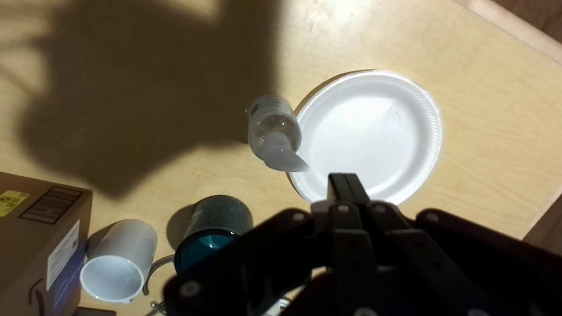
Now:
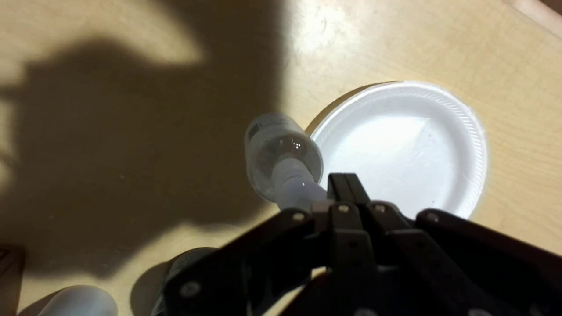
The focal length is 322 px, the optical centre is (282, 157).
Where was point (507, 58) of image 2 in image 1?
[463, 50]
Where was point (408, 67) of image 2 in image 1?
[379, 58]
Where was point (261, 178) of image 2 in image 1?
[258, 144]
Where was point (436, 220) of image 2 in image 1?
on the gripper
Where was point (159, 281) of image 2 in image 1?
[187, 217]
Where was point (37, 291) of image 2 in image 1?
[101, 221]
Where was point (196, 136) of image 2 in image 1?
[213, 111]
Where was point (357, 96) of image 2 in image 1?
[337, 81]
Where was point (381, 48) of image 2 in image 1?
[357, 43]
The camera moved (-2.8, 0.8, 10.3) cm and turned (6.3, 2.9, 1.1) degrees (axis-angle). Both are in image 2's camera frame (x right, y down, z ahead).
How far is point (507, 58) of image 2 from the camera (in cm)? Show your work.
In image 1: (463, 50)
Lens distortion: small
Corrected for the turn = (463, 50) rotated by (-6.3, -2.9, -1.1) degrees = (436, 87)
Parallax in x = 436 − 507 = -71 px
Pixels from centre = 436 − 282 = 154 px
Depth = (focal length × move right − pixels from centre × move ahead) / parallax = (322 × (-2.8) − 154 × 10.3) / (-71) = (-901.6 − 1586.2) / (-71) = -2487.8 / (-71) = 35.0 cm
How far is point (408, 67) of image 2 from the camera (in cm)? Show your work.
In image 1: (379, 58)
Lens distortion: small
Corrected for the turn = (379, 58) rotated by (-6.3, -2.9, -1.1) degrees = (358, 95)
Parallax in x = 358 − 408 = -50 px
Pixels from centre = 358 − 282 = 76 px
Depth = (focal length × move right − pixels from centre × move ahead) / parallax = (322 × (-2.8) − 76 × 10.3) / (-50) = (-901.6 − 782.8) / (-50) = -1684.4 / (-50) = 33.7 cm
